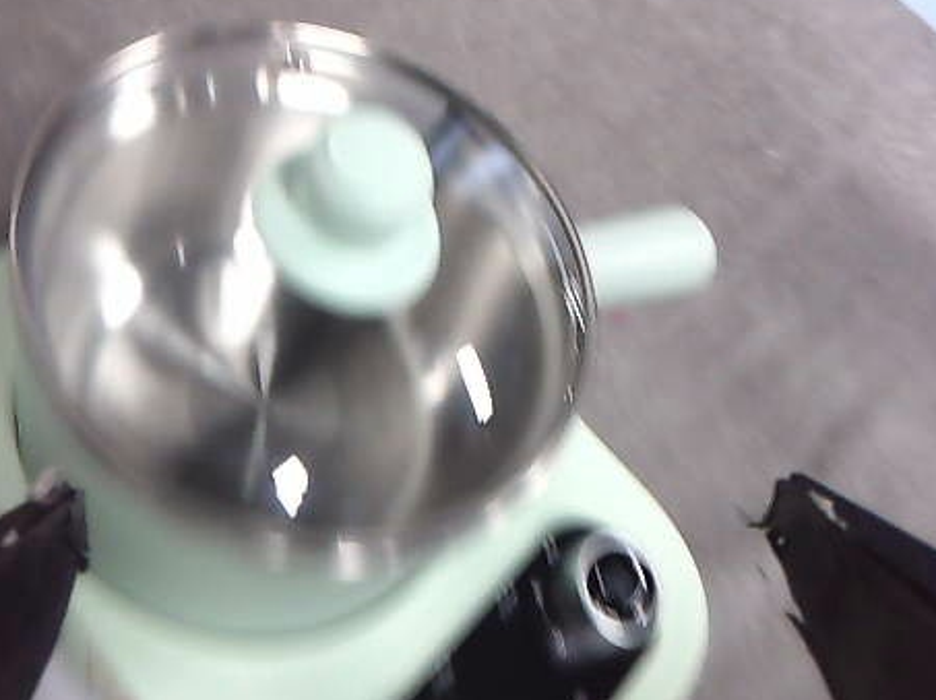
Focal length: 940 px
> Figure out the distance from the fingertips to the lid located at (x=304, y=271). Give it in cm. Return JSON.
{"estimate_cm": 11.3}
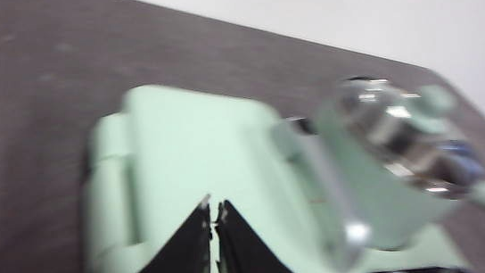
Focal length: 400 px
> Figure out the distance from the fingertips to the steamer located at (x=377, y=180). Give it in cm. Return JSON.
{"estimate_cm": 26.5}
